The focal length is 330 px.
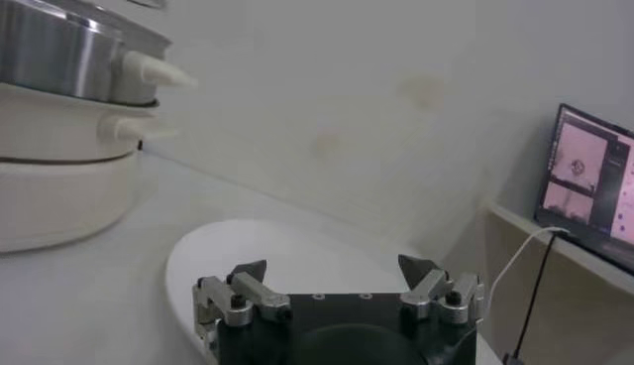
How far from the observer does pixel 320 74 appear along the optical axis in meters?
0.657

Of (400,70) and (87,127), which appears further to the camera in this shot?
(400,70)

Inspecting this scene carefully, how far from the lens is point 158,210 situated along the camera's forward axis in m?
0.463

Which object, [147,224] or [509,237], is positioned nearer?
[147,224]

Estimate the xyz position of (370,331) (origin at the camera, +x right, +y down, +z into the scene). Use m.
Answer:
(0.022, 0.060, 0.137)

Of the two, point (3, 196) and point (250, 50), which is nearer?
point (3, 196)

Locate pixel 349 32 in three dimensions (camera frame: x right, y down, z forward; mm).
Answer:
(58, -306, 639)

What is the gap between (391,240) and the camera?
2.416 feet

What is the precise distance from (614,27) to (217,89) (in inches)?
32.26

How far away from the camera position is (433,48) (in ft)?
2.146

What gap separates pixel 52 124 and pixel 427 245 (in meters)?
0.712

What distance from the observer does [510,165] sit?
2.391 ft

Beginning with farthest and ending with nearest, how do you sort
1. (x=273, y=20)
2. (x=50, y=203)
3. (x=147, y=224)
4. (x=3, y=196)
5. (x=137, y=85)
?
1. (x=273, y=20)
2. (x=147, y=224)
3. (x=137, y=85)
4. (x=50, y=203)
5. (x=3, y=196)

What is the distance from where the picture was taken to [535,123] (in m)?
0.708

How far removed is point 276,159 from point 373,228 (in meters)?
0.266

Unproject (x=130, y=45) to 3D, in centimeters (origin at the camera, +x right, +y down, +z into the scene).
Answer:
(-16.9, -12.8, 28.9)

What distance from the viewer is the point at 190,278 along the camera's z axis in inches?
12.56

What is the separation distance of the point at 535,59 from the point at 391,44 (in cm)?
30.6

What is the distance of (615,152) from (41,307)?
37.89 inches

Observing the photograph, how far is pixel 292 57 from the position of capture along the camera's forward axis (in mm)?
646

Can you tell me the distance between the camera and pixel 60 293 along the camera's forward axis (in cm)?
27.0

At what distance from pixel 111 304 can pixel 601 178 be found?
2.866 feet

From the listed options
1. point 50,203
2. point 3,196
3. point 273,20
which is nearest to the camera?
point 3,196
